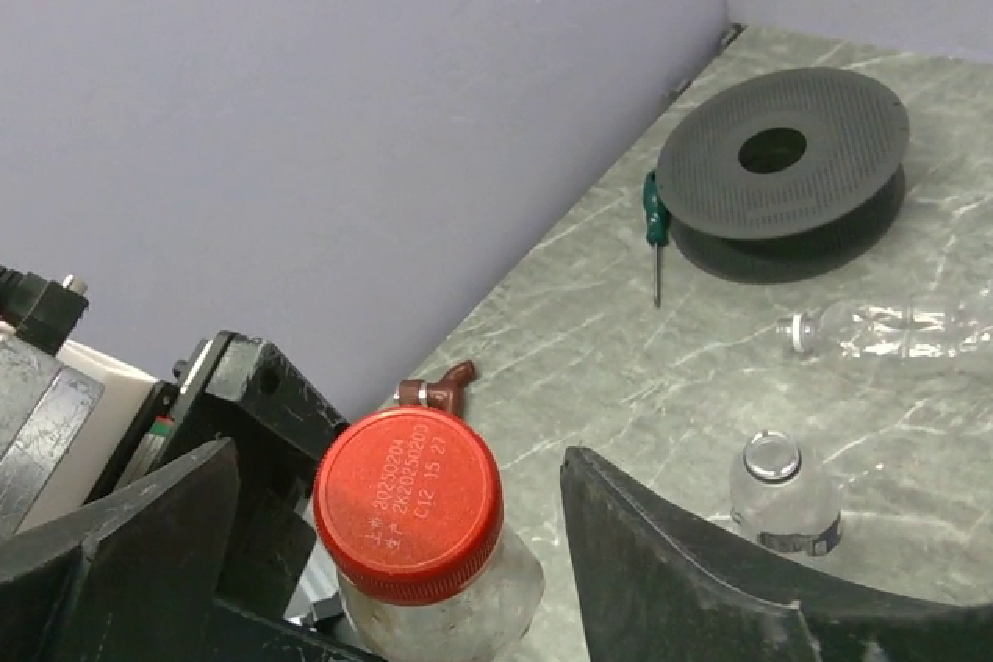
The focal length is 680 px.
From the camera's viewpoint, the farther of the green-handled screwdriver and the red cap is the green-handled screwdriver.
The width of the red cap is 3.8 cm.
